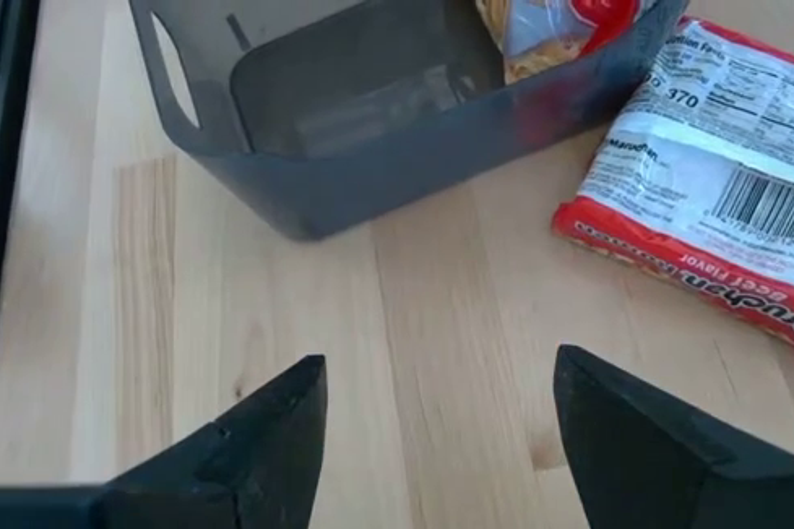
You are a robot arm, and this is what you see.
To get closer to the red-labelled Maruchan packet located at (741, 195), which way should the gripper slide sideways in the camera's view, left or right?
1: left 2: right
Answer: 2: right
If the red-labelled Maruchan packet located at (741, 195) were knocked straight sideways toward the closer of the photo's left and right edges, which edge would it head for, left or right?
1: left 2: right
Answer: 2: right
